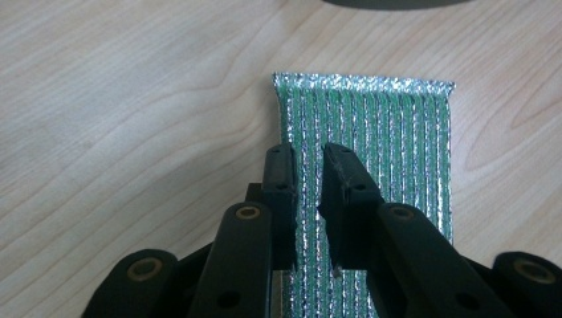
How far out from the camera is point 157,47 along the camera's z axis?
14.0 centimetres

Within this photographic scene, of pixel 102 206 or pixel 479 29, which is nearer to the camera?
pixel 102 206

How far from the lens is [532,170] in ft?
0.545

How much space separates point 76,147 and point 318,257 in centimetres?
12.2

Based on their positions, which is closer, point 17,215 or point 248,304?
point 248,304

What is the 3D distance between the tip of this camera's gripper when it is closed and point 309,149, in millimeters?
23

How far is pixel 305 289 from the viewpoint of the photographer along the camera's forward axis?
12.3 cm

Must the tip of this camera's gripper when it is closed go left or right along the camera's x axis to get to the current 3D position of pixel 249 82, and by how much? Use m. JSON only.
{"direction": "left", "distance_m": 0.025}

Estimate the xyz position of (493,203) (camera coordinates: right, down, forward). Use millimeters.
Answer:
(120, 25, 162)

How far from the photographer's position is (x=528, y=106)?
0.549 ft

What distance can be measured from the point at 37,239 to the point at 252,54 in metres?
0.132

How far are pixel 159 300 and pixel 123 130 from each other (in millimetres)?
107

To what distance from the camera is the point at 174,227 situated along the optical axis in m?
0.137

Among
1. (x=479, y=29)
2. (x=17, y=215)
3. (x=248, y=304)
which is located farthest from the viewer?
(x=479, y=29)

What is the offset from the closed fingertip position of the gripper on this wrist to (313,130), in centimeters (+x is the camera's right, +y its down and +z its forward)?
(0.5, -2.1, 2.1)

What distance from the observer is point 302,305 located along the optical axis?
122 millimetres

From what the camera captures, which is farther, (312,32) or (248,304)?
(312,32)

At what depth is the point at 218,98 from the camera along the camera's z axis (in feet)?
0.468

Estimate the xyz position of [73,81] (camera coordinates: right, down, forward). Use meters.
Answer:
(-0.097, -0.037, 0.134)

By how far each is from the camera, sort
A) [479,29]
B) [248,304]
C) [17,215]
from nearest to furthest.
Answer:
[248,304], [17,215], [479,29]

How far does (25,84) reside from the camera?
5.16 inches

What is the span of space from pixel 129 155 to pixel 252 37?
8.4 centimetres

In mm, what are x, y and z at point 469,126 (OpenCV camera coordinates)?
(107, -19, 161)

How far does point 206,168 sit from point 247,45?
6.6 cm

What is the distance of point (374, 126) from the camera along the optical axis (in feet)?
0.465

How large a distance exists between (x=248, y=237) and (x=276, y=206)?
0.052 ft

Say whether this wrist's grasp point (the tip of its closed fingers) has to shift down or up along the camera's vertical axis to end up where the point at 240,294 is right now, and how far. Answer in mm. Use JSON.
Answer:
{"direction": "down", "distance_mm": 16}
